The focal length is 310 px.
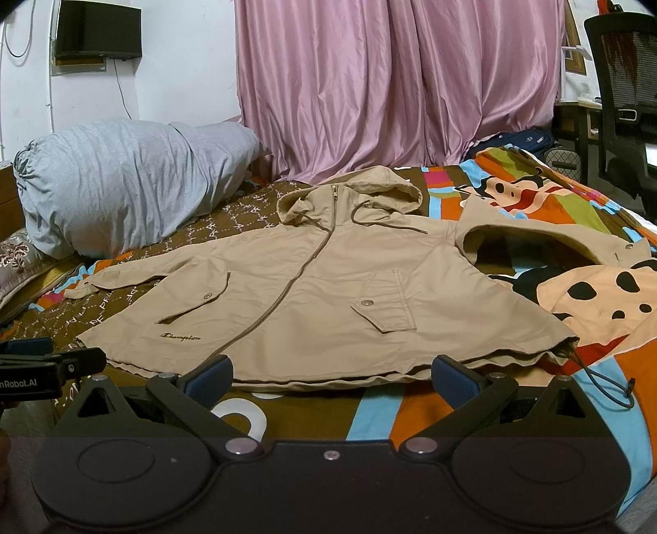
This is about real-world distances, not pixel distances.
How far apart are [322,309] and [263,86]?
4.498 ft

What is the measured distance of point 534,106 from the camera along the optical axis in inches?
42.41

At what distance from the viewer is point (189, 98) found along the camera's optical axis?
56.61 inches

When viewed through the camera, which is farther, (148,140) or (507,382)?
(148,140)

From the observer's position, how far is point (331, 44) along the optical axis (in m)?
1.023

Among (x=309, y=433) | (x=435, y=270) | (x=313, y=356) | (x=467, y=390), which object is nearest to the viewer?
(x=467, y=390)

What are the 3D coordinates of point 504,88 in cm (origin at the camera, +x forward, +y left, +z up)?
(107.8, -83.5, 94.1)

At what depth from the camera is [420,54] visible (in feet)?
3.490

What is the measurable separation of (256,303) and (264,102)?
4.264ft

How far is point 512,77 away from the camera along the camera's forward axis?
3.416 feet

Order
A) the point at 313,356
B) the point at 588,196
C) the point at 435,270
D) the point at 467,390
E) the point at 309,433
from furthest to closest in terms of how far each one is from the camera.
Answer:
1. the point at 588,196
2. the point at 435,270
3. the point at 313,356
4. the point at 309,433
5. the point at 467,390

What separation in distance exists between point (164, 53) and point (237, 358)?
208.3cm

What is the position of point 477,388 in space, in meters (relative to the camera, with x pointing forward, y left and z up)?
(0.086, -0.046, -0.033)

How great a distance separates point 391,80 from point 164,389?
1.428 metres

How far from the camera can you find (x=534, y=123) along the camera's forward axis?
1104 millimetres

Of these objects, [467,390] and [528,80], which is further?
[528,80]

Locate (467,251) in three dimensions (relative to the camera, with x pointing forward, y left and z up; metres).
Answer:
(0.399, -0.191, 0.045)

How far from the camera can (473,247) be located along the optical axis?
1.319 ft

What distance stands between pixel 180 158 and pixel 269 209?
42.1 centimetres

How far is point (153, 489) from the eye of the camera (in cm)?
3.8

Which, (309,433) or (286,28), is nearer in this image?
(309,433)

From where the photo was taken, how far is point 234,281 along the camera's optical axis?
0.483m

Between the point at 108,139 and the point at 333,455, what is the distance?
114.2cm
